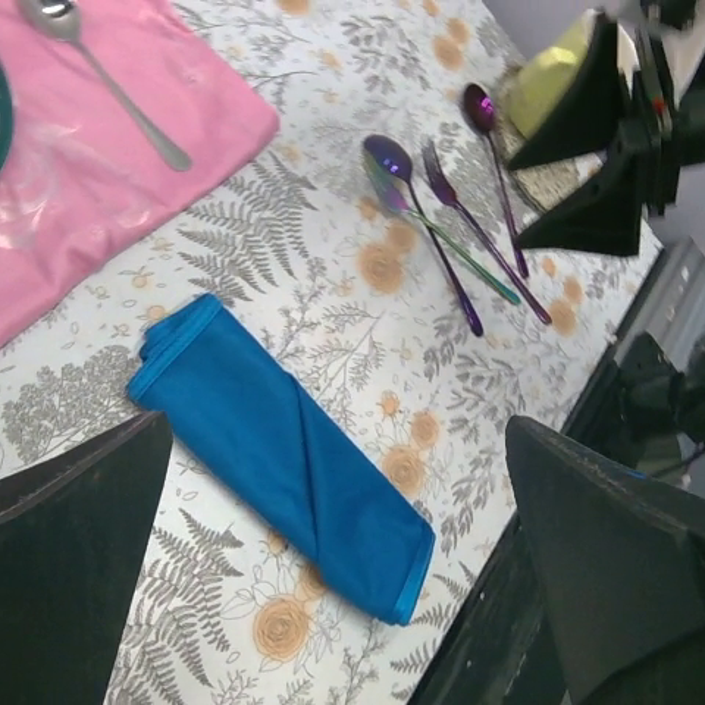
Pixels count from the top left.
the pink cloth placemat depth value: 0.374 meters
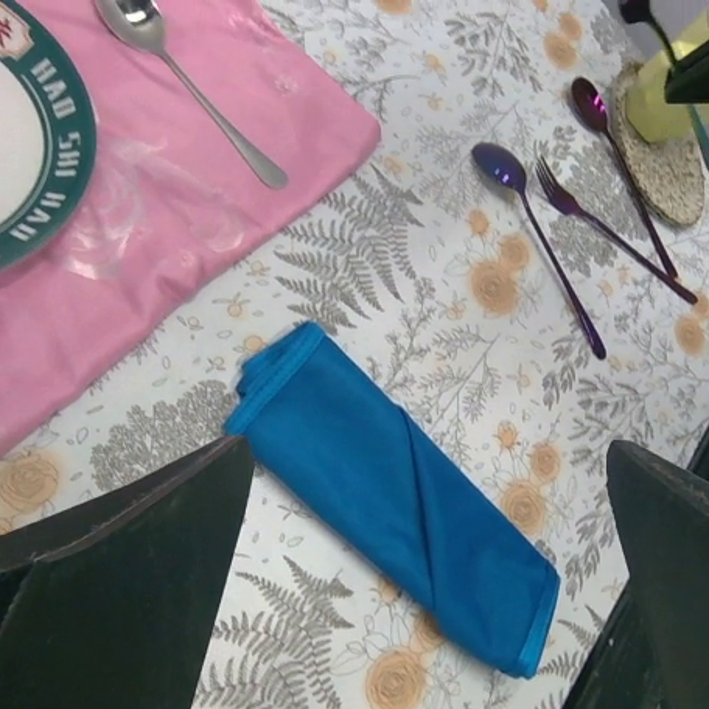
the napkin at (x=314, y=419) depth value: 0.369 meters
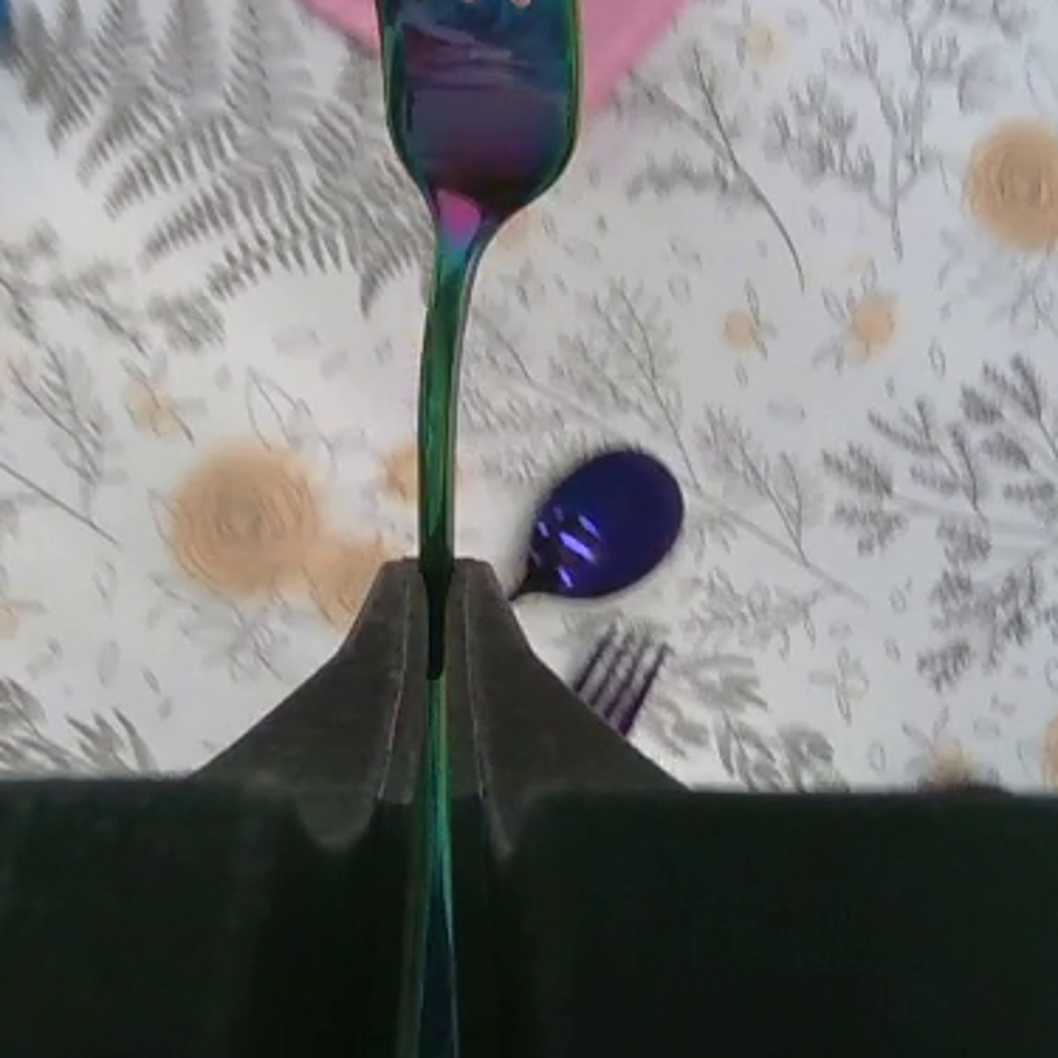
the spoon at (x=610, y=517) depth value: 0.326 meters
